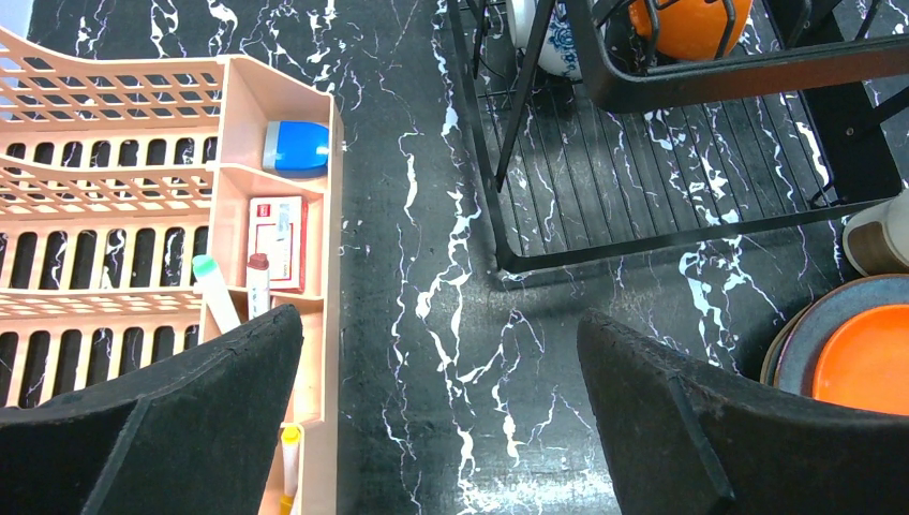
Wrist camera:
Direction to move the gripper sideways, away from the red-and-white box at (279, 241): right.
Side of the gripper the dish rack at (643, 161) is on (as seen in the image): right
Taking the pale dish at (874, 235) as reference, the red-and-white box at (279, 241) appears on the left side in the photo.
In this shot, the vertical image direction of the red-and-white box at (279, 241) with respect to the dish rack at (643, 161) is down.
